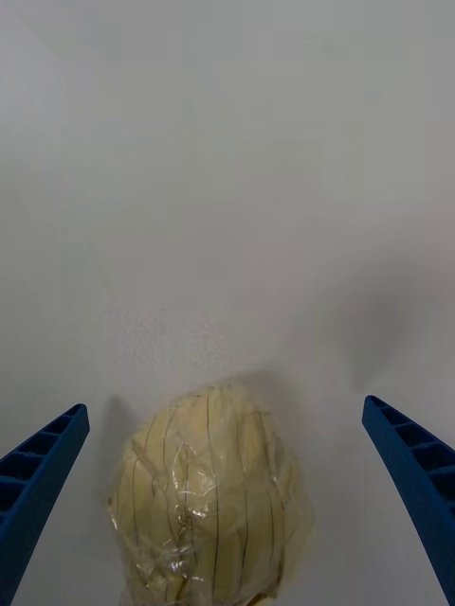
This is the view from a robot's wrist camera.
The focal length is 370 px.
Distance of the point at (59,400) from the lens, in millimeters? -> about 163 millimeters
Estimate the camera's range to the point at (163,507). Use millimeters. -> about 94 millimeters
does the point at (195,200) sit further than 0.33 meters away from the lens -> no
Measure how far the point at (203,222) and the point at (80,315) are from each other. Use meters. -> about 0.070 meters
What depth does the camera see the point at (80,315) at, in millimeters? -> about 167 millimeters
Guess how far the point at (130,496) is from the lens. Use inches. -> about 3.9 inches
